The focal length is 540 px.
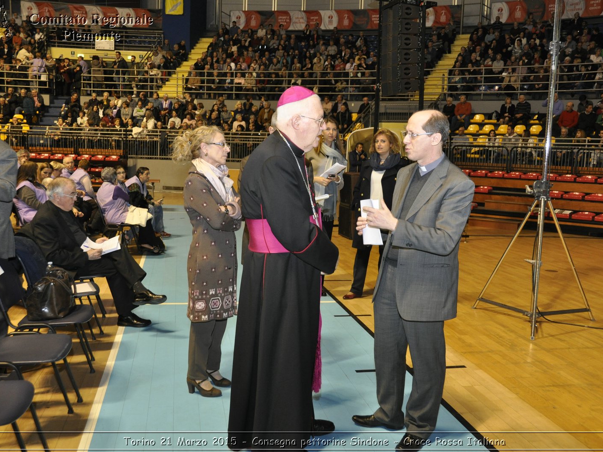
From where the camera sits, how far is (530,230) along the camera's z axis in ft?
37.4

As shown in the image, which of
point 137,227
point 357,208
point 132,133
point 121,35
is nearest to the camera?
point 357,208

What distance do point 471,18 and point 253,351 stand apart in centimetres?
2084

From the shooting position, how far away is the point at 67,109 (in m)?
17.1

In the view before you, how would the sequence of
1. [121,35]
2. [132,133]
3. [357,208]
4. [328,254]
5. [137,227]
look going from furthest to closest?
[121,35] → [132,133] → [137,227] → [357,208] → [328,254]

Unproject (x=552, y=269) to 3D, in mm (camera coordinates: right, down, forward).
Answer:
(3461, 603, 7413)

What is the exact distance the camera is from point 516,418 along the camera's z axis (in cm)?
318

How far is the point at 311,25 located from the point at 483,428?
22.0 metres

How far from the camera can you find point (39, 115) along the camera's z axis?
1776 cm

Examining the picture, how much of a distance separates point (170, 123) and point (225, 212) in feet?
44.5

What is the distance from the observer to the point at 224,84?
1862 cm

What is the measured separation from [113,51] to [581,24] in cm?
1659

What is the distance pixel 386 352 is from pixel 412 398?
0.27 m

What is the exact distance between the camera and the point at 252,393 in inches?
103

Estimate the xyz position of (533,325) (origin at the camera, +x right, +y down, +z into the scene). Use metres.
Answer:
(2.01, 0.87, 4.67)

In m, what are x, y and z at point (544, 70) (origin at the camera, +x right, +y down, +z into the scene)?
(6.79, -4.35, 15.06)

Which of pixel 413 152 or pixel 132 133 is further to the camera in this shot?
pixel 132 133

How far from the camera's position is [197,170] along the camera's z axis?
3.34 meters

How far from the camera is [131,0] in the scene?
24.1 m

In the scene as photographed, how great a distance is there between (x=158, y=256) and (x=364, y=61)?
12862 millimetres

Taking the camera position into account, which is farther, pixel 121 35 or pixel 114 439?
pixel 121 35

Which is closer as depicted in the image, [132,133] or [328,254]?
[328,254]

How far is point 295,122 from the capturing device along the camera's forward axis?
250cm
